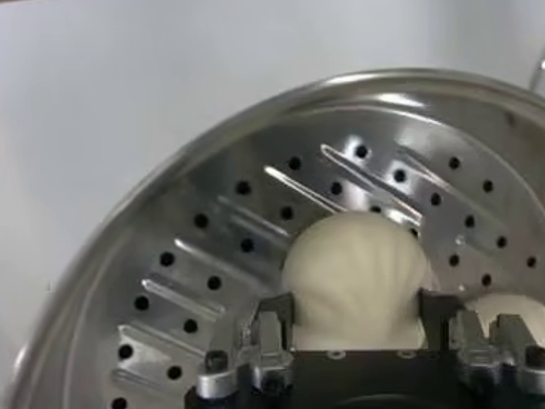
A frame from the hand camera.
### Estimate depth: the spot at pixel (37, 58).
35.7 cm

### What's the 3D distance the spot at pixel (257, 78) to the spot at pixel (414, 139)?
17.2 cm

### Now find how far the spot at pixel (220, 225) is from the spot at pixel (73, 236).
17.8 cm

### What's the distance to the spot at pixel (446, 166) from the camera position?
25.4 cm

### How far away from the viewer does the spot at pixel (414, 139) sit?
25.0 cm

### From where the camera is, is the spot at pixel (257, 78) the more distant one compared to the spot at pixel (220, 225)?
Yep

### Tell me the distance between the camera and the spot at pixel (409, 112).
24.6 cm

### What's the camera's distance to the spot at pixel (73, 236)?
37.0 cm

